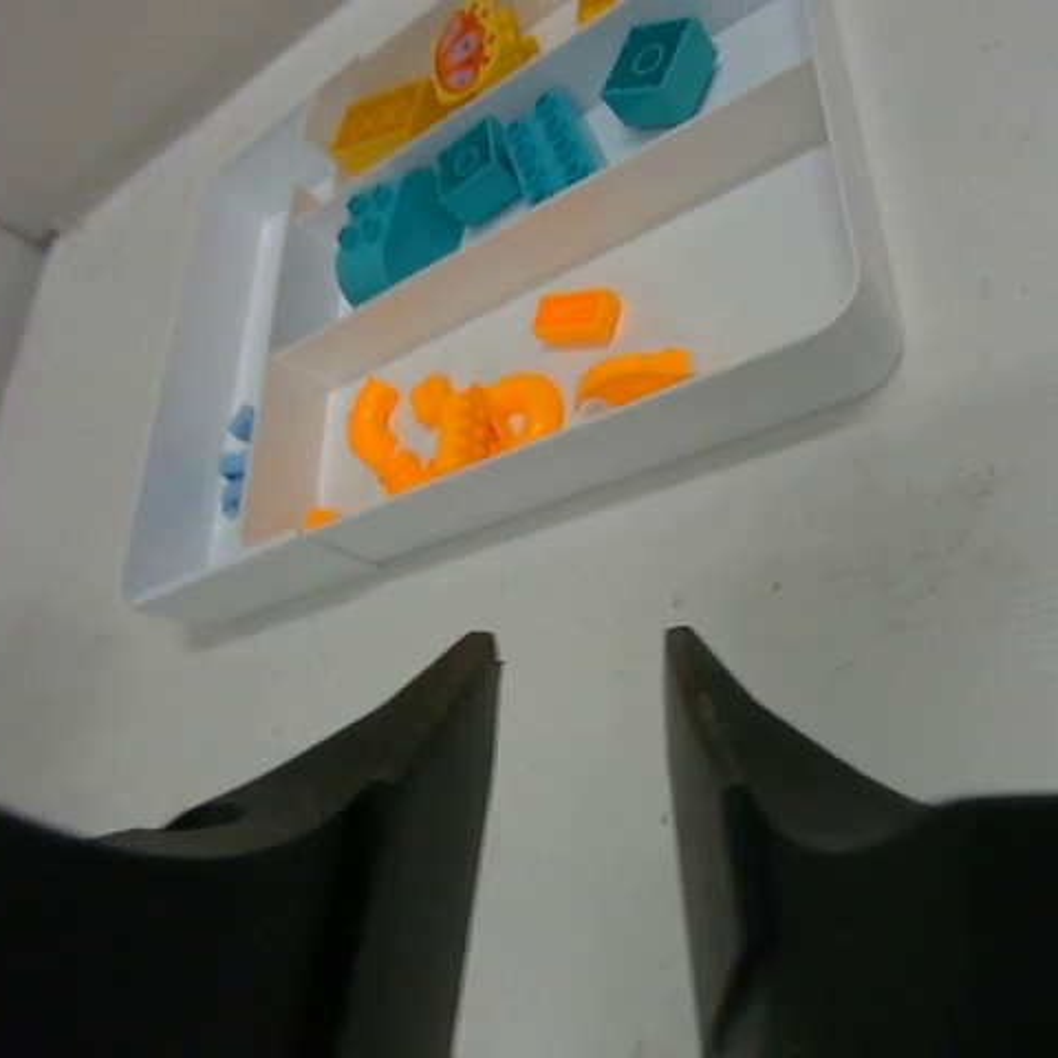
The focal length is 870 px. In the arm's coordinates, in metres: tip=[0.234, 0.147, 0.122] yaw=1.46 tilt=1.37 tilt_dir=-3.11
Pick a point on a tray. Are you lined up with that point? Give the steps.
Tray: pixel (629, 452)
Where the gripper would land, going straight down: (824, 748)
Offset right in the image ≈ -0.045 m
Offset up in the image ≈ 0.095 m
Image right, in the arm's axes = (cos(yaw), sin(yaw)) = (cos(1.46), sin(1.46)) = (0.111, 0.994)
Image up, in the arm's axes = (-sin(yaw), cos(yaw)) = (-0.994, 0.111)
Move = offset right × image right + offset up × image up = -0.045 × (0.111, 0.994) + 0.095 × (-0.994, 0.111) = (-0.099, -0.034) m
Goal = tip + move = (0.234, 0.147) + (-0.099, -0.034) = (0.135, 0.113) m
Length of the move = √((-0.099)² + (-0.034)²) = 0.105 m
Lined up (within 0.02 m)? 0.105 ≥ 0.02, so no
